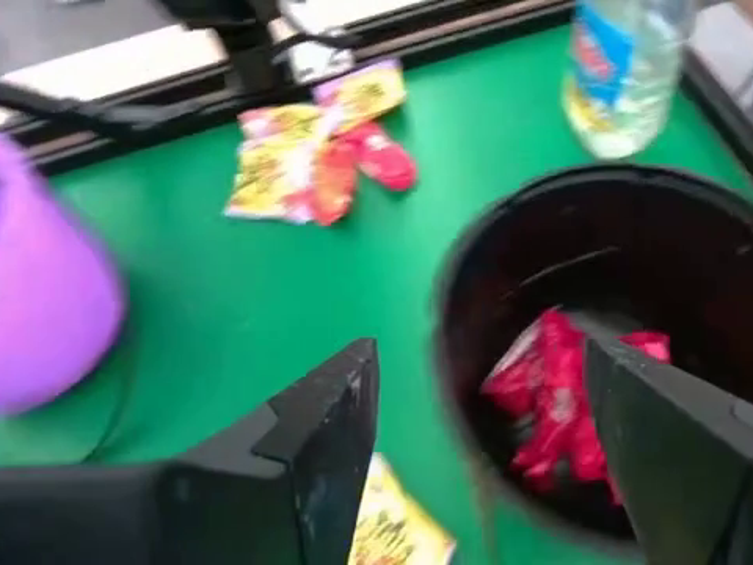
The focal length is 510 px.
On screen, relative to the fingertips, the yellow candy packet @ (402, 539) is lower.
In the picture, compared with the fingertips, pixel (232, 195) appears higher.
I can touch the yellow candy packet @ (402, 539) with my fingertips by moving 3 cm to the left, 19 cm down and 13 cm forward.
